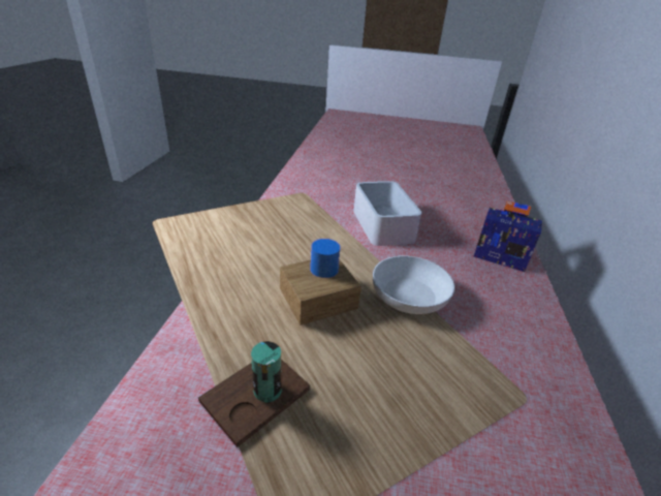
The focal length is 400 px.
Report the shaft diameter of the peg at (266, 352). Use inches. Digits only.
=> 1.4
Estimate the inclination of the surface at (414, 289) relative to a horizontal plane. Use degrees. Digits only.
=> 0
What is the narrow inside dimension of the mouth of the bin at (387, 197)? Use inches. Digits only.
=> 3.4
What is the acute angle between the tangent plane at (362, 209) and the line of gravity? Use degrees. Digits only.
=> 0
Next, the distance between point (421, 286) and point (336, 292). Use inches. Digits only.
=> 7.1
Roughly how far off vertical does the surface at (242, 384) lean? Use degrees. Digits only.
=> 90
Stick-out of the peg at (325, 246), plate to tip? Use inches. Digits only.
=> 1.8
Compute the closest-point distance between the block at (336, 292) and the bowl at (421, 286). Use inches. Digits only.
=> 1.3
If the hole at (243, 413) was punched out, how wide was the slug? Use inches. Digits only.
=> 1.3
